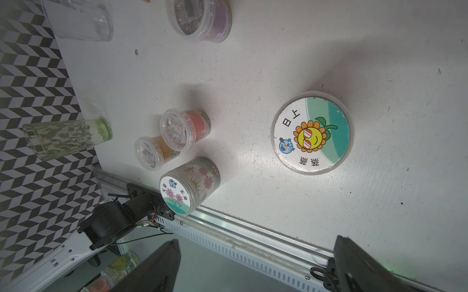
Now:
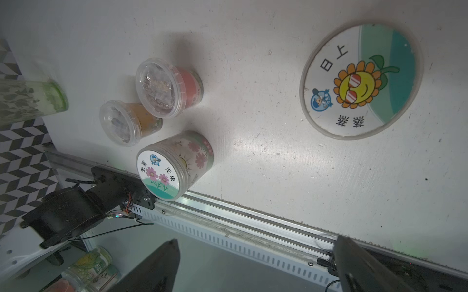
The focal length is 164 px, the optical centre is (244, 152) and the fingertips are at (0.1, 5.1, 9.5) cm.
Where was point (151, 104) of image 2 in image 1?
[170, 140]
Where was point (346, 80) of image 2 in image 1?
[302, 133]
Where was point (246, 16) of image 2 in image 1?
[240, 72]
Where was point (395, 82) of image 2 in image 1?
[336, 135]
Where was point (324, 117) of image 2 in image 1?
[290, 158]
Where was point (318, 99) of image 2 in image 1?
[284, 145]
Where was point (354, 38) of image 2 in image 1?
[303, 106]
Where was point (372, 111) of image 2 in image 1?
[323, 155]
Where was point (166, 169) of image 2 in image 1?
[180, 191]
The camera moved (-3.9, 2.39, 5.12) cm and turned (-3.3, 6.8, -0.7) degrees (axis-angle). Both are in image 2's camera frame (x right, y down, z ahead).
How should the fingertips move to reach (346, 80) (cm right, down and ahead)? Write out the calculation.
Match in image 1: (302, 133)
Lens distortion: small
With the camera's turn undone = (302, 133) rotated by (3.3, -6.8, 0.7) degrees = (282, 125)
Disparity in x = 282 - 346 = -64 px
Pixels from centre = 282 - 244 = 38 px
Depth = (focal length * move right - pixels from centre * move ahead) / disparity = (164 * (-3.9) - 38 * 5.12) / (-64) = (-639.6 - 194.56) / (-64) = -834.16 / (-64) = 13.0 cm
Right of the camera ≈ 8.1 cm
Down from the camera ≈ -5.3 cm
Offset = (right, down, depth) - fingertips = (8.1, -5.3, 13.0) - (0.1, 5.1, 9.5) = (8.0, -10.4, 3.5) cm
If I closed now, would that point be between the fingertips? no
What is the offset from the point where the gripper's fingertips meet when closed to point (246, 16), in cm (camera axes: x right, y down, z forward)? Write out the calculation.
Match in image 1: (240, 72)
Lens distortion: small
With the camera's turn undone = (240, 72) rotated by (3.3, -6.8, 0.7) degrees = (221, 59)
Disparity in y = 59 - 16 = 43 px
Pixels from centre = 59 - 152 = -93 px
Depth = (focal length * move down - pixels from centre * move ahead) / disparity = (164 * 2.39 - (-93) * 5.12) / 43 = (391.96 - (-476.16)) / 43 = 868.12 / 43 = 20.2 cm
Right of the camera ≈ 0.2 cm
Down from the camera ≈ -15.7 cm
Offset = (right, down, depth) - fingertips = (0.2, -15.7, 20.2) - (0.1, 5.1, 9.5) = (0.1, -20.8, 10.7) cm
If I closed now, would that point be between the fingertips? no
